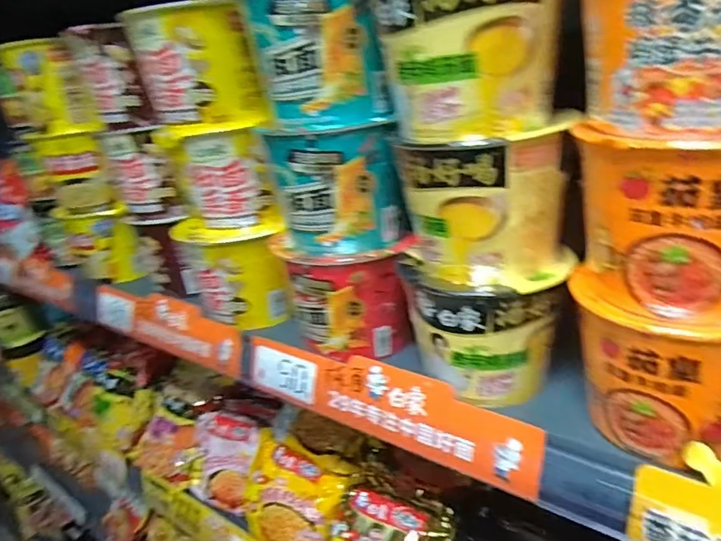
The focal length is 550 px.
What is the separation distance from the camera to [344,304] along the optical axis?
48.1 centimetres

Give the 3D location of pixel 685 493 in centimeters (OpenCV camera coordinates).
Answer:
(19.4, 13.3, 33.1)

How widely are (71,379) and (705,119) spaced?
49.77 inches

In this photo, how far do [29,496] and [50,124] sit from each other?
5.300 feet

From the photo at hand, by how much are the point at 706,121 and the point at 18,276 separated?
0.99 metres

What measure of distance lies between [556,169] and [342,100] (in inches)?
6.70

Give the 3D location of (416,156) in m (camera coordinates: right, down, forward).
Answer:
(0.038, -0.077, 0.372)

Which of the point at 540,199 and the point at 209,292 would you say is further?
the point at 209,292

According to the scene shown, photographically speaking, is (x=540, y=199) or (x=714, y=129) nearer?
(x=714, y=129)

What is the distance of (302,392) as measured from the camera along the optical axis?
1.722 feet

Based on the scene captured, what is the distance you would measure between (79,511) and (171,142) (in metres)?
1.24

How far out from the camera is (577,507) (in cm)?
37.0

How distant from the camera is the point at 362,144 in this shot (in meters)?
0.43

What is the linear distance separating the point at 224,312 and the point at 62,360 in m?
0.79

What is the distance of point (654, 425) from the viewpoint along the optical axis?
1.125 feet

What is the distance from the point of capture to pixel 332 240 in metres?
0.47

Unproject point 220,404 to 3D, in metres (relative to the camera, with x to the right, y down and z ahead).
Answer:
(-0.234, 0.223, 0.910)

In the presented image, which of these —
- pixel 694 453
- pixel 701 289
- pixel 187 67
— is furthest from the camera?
pixel 187 67

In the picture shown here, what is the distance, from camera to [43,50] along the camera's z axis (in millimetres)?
664

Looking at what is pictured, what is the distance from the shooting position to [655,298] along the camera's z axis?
317mm

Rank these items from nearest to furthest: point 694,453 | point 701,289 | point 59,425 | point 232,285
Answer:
1. point 701,289
2. point 694,453
3. point 232,285
4. point 59,425

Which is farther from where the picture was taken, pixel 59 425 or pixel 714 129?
pixel 59 425

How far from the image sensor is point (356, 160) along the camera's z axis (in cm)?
43.4
